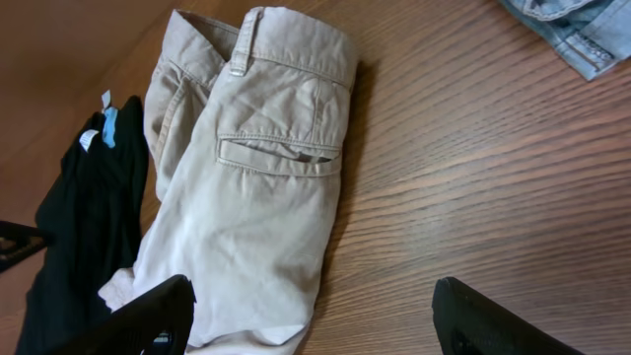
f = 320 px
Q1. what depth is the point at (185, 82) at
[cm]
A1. Maybe 30.8 centimetres.

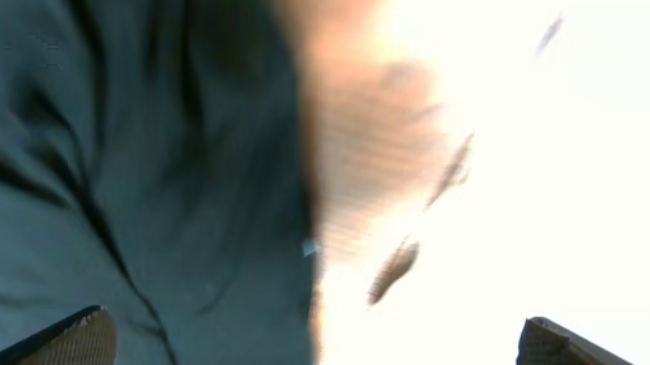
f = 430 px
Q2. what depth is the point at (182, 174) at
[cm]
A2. Maybe 19.4 centimetres.

